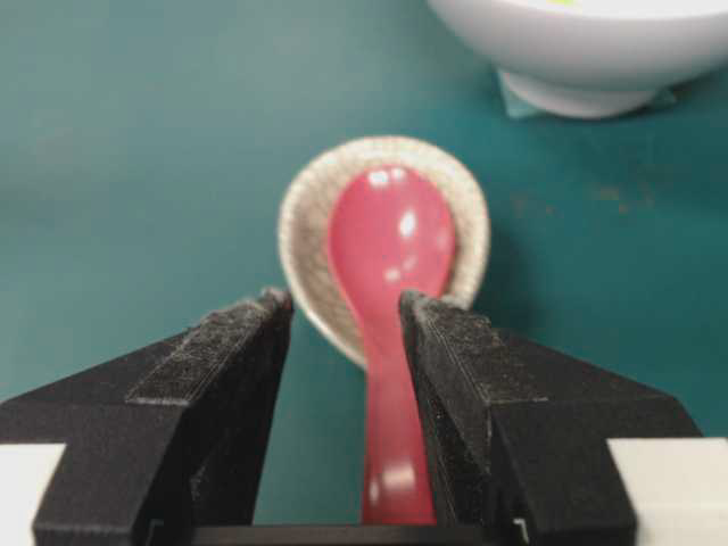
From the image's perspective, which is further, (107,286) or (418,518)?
(107,286)

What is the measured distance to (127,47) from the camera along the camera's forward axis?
349 mm

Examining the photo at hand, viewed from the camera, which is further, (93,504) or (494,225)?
(494,225)

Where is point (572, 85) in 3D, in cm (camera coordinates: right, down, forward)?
(7.4, -6.9, 25.6)

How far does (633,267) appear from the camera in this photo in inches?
9.71

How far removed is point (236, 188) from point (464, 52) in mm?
125

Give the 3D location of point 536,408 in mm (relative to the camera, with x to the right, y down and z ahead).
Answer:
(21, 15, 89)

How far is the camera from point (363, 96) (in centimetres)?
31.5

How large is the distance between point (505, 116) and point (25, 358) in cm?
20.1

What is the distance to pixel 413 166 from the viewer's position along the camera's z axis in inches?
9.64

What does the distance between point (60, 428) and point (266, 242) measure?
18.0cm

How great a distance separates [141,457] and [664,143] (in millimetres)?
258

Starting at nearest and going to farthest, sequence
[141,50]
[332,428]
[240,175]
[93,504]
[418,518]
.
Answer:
[93,504]
[418,518]
[332,428]
[240,175]
[141,50]

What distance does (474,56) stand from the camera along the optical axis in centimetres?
33.0

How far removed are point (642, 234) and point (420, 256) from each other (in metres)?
0.087

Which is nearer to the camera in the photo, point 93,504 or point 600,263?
point 93,504

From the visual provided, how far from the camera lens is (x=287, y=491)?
0.204 meters

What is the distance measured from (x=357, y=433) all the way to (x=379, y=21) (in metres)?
0.217

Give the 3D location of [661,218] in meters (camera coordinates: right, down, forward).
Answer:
(0.106, -0.023, 0.260)

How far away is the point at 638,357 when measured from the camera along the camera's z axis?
0.736ft

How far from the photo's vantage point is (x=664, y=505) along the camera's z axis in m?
0.074

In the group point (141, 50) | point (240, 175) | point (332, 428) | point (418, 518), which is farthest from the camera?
point (141, 50)

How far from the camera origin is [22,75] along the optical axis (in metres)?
0.339
